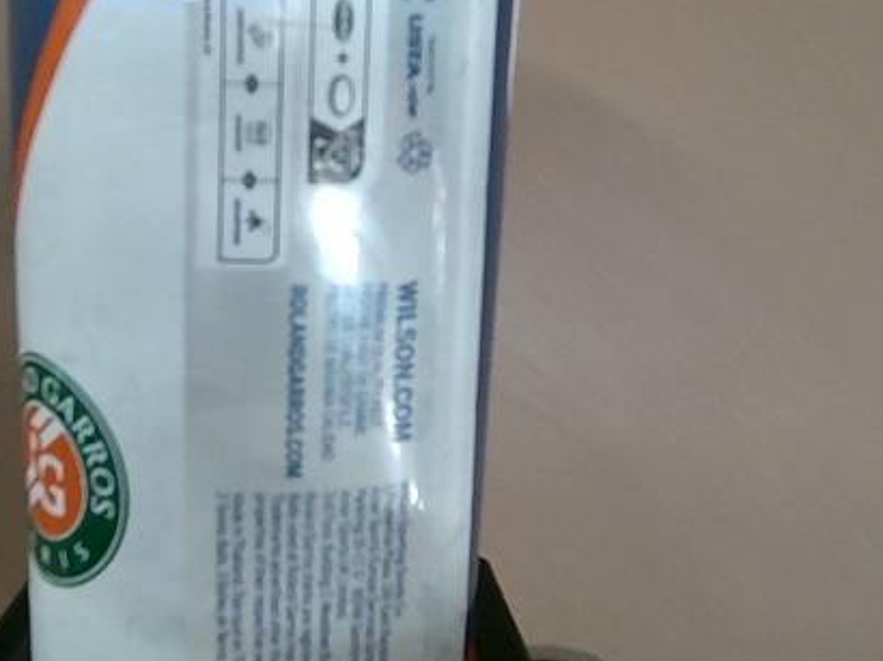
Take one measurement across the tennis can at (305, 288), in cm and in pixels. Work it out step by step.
True size ~ 5.9 cm
Endpoints: (18, 288), (494, 288)
Size in pixels = 494 - 18 = 476 px
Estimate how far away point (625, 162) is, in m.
0.220
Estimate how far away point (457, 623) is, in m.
0.110
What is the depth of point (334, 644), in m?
0.103
